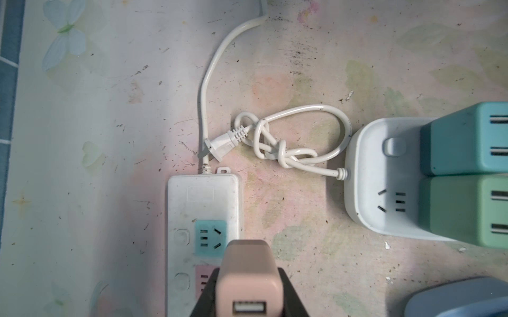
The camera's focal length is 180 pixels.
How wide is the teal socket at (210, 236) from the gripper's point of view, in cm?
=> The teal socket at (210, 236): about 3.3 cm.
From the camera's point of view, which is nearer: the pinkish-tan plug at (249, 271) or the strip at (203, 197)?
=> The pinkish-tan plug is nearer the lens.
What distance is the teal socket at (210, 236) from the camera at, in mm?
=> 179 mm or so.
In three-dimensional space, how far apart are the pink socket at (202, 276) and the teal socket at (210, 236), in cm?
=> About 3.9 cm.
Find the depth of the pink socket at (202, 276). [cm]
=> 17.8 cm from the camera.
